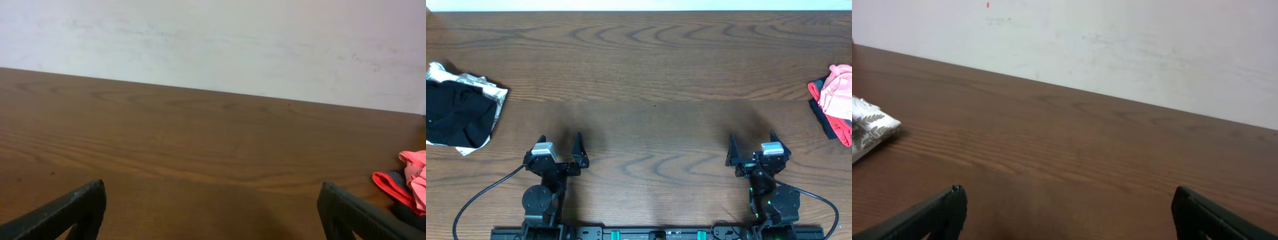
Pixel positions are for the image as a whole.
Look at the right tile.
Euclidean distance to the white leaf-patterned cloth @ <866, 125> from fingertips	0.305 meters
